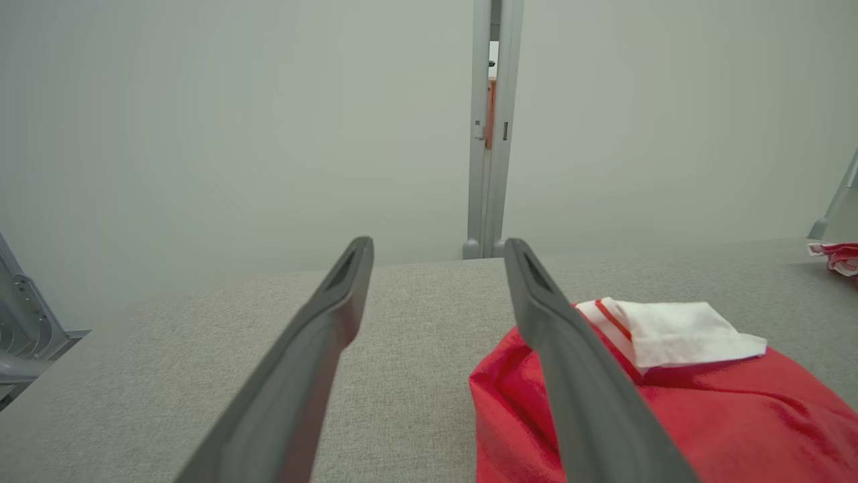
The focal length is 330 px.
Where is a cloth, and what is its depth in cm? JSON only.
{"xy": [662, 334], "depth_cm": 18.5}
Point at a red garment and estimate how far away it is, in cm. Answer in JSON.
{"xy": [761, 426], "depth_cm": 15.6}
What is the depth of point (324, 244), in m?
0.71
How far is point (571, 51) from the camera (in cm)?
58.4
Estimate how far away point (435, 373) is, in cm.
25.8
